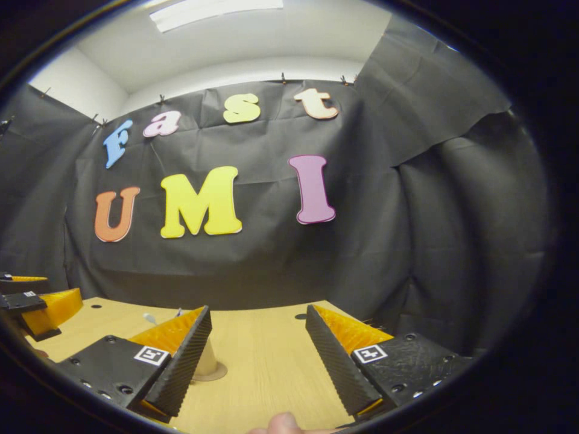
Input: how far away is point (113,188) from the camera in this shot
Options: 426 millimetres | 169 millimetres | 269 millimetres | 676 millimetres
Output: 676 millimetres
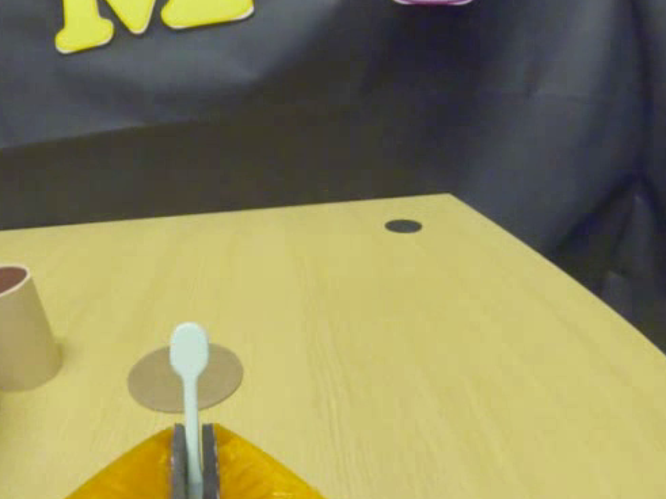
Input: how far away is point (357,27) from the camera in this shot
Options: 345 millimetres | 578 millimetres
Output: 578 millimetres
